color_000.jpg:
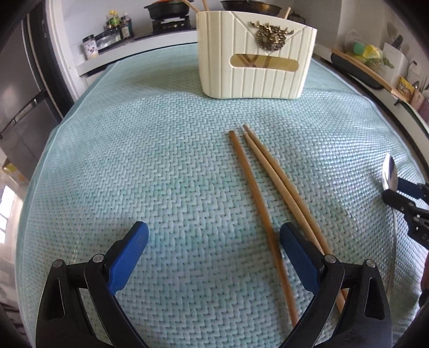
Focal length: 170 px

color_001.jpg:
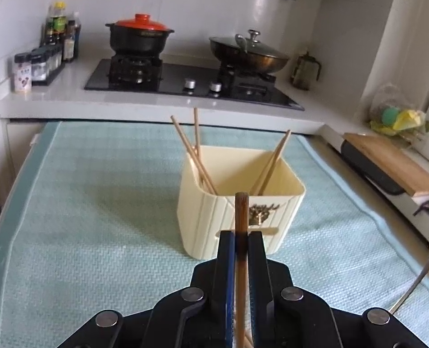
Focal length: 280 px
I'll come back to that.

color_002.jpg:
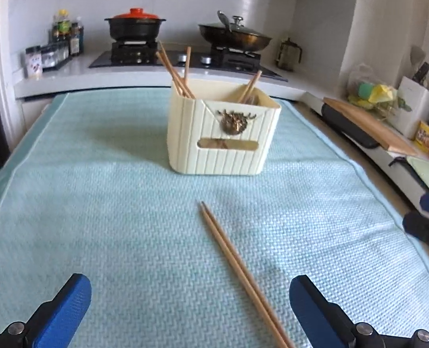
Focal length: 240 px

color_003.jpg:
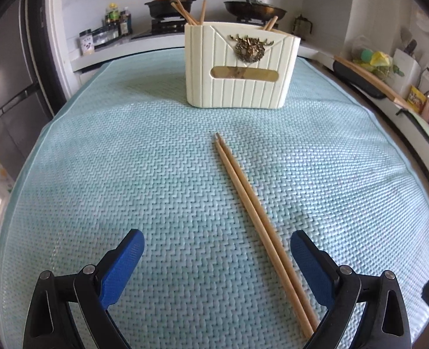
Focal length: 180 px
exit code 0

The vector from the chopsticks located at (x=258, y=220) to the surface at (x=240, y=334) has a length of 94 millimetres.
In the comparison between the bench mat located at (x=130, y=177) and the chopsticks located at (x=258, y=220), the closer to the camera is the chopsticks.
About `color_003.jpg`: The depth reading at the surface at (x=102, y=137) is 217 millimetres.
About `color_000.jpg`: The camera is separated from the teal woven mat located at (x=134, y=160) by 154 millimetres.
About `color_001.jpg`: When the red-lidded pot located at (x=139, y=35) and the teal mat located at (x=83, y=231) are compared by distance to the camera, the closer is the teal mat.
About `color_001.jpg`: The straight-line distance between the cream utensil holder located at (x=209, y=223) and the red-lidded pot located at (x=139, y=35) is 719 millimetres.
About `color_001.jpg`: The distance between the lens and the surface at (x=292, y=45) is 1296 millimetres.
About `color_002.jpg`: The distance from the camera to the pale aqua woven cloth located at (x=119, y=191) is 333 millimetres.
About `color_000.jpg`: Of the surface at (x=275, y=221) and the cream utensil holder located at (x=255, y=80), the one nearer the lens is the surface at (x=275, y=221).
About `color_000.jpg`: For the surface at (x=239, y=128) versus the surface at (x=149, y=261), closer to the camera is the surface at (x=149, y=261).
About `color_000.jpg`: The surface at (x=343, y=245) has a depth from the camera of 97 millimetres.
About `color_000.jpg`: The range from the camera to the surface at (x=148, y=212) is 123 millimetres.
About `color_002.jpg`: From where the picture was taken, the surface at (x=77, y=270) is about 217 millimetres away.
